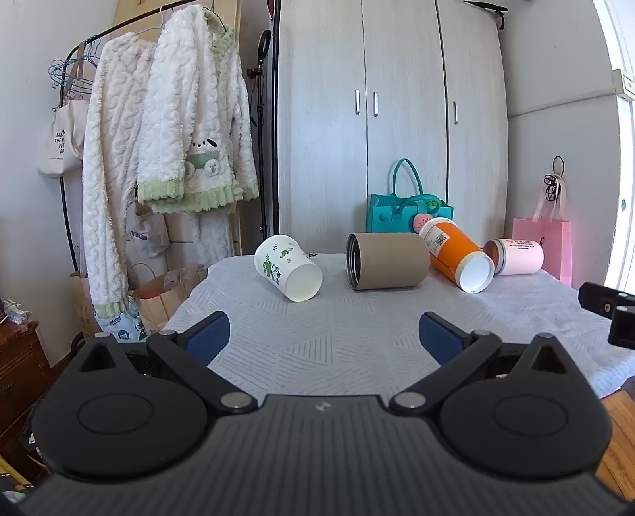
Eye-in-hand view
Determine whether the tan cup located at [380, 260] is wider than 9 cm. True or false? false
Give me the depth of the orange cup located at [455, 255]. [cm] About 38.5 cm from the camera.
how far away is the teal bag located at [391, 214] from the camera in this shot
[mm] The depth is 931 mm.
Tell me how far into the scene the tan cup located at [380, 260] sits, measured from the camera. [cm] Roughly 36.0 cm.
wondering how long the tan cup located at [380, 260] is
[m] I'd guess 0.117 m.
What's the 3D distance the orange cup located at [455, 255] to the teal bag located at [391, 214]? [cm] approx 56.0 cm
